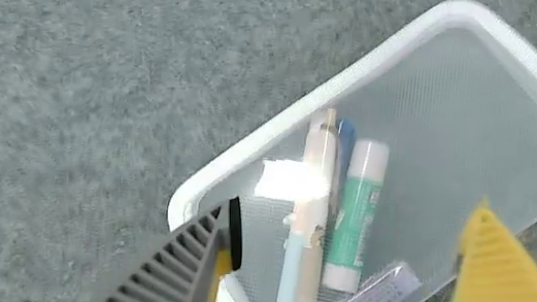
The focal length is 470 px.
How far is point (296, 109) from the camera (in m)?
0.286
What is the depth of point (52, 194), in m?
0.251
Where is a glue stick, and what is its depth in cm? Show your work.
Pixel: (342, 270)
Edges: (338, 290), (373, 141)
Apparent size = √((373 - 338)² + (290 - 141)²) = 153 px
Actual size ≈ 8.7 cm
Distance from the camera = focal length × actual size / apparent size = 470 × 8.7 / 153 = 26.7 cm
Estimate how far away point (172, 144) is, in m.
0.269
